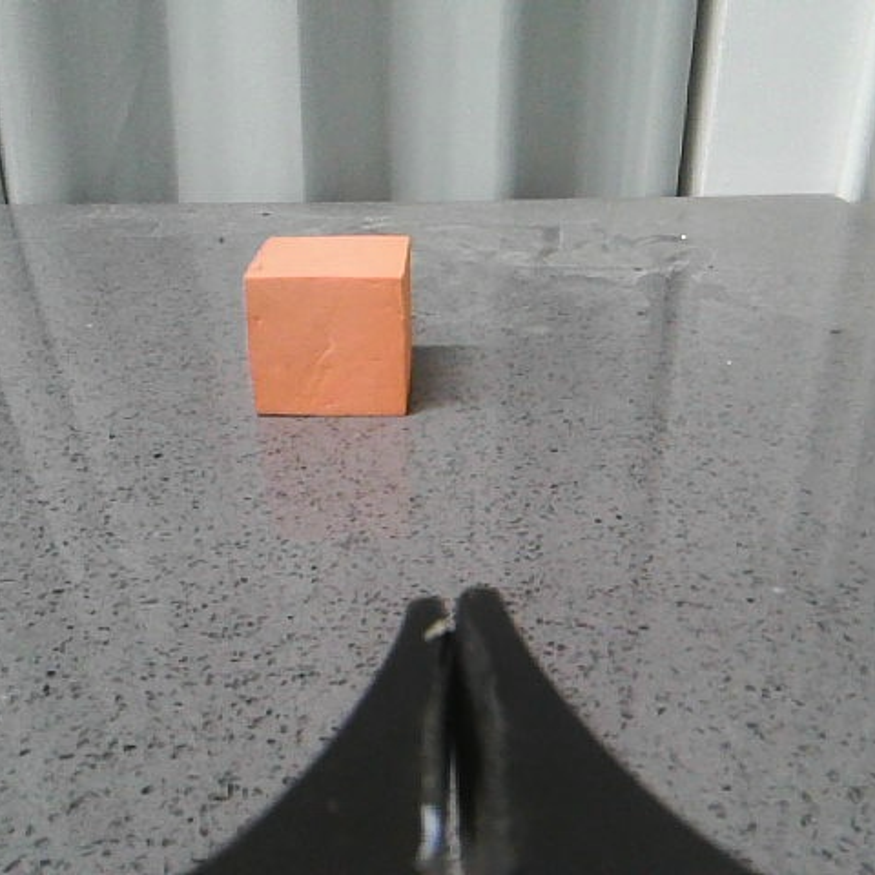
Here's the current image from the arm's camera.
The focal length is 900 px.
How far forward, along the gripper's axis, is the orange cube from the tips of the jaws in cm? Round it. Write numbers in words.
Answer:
twenty-four centimetres
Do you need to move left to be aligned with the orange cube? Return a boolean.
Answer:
true
